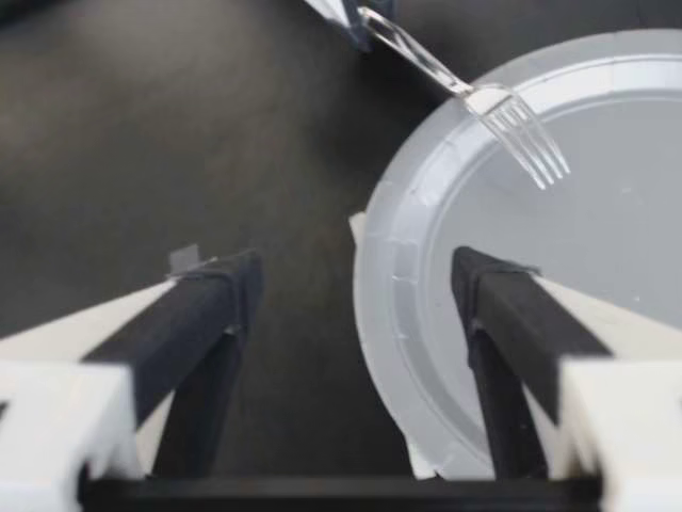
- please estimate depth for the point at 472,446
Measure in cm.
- 29.3 cm.
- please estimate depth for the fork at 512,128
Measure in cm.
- 35.8 cm.
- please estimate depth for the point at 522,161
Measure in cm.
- 35.3 cm.
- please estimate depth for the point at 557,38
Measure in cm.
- 38.8 cm.
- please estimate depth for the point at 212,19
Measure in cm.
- 49.6 cm.
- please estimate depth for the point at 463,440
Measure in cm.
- 29.4 cm.
